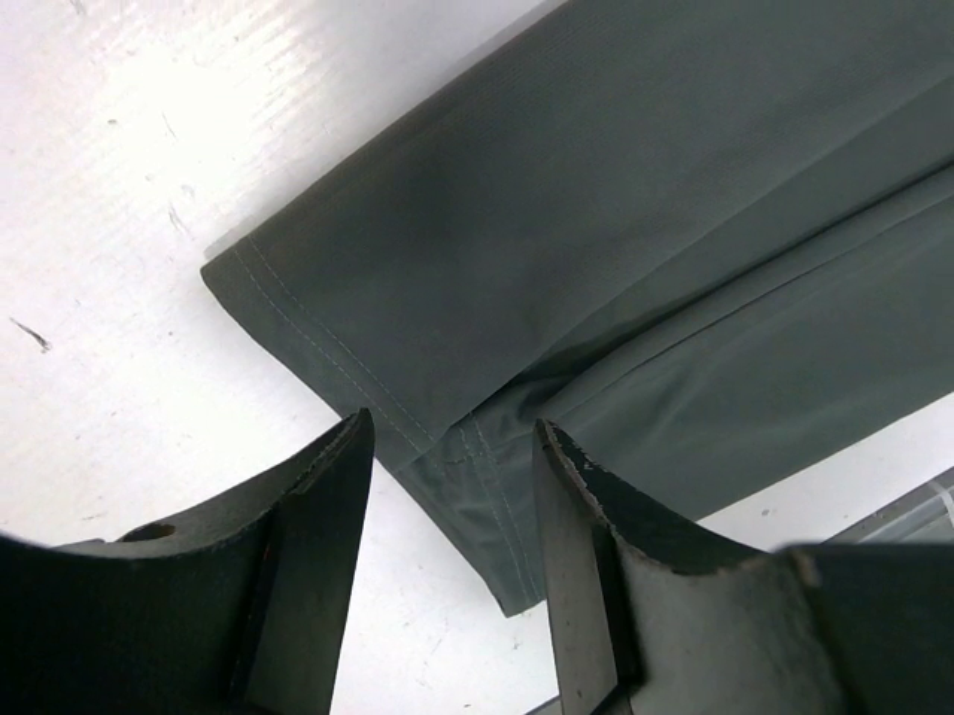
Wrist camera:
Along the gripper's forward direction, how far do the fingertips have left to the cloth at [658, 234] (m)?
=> 0.093
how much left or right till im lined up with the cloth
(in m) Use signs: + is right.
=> 0.073
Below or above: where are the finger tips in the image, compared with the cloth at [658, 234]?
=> below
